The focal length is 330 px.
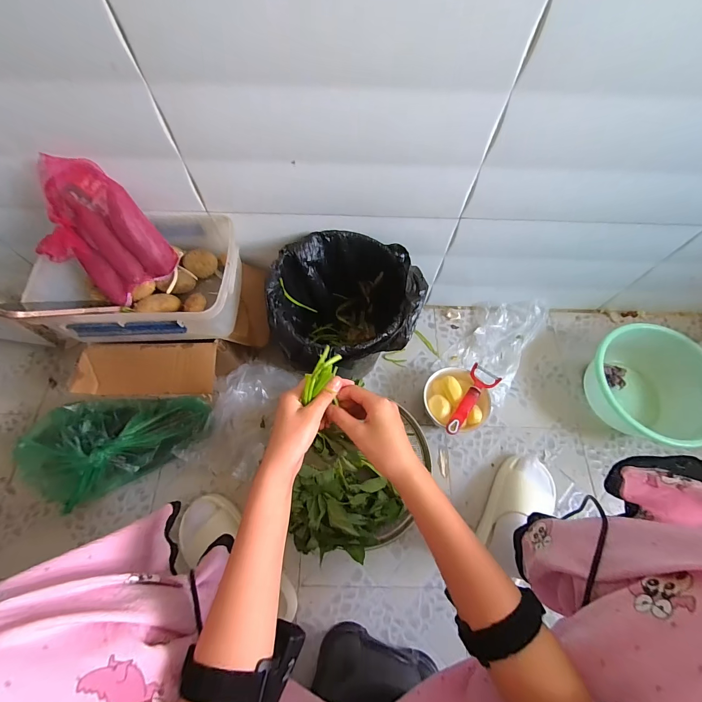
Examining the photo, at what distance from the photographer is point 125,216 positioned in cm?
53.4

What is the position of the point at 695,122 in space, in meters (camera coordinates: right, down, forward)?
(0.623, -0.414, 0.595)

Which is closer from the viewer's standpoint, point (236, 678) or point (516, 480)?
point (236, 678)

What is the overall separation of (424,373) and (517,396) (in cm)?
22.4

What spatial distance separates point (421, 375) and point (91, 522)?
0.754 metres

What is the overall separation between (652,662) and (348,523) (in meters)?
0.380

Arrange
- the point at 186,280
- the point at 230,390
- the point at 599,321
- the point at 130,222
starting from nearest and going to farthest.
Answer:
the point at 130,222
the point at 186,280
the point at 230,390
the point at 599,321

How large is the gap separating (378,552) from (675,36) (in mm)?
1059

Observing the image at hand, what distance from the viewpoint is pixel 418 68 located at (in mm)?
597

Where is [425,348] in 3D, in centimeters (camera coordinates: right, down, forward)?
(18.7, -0.7, 82.3)

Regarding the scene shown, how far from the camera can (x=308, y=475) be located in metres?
0.564

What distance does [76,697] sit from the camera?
0.762 ft

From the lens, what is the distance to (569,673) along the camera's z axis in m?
0.258

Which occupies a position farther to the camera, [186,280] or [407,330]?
[186,280]

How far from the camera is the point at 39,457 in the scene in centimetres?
62.5

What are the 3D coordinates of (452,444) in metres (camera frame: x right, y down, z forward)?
(0.228, 0.208, 0.735)

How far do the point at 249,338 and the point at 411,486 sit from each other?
435mm

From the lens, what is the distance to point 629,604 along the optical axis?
27.9cm

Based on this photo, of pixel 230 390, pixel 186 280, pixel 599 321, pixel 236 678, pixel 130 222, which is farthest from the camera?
pixel 599 321

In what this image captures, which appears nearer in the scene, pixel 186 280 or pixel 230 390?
pixel 186 280

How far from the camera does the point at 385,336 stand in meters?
0.531

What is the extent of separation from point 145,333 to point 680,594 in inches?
27.51

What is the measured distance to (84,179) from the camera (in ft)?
1.714
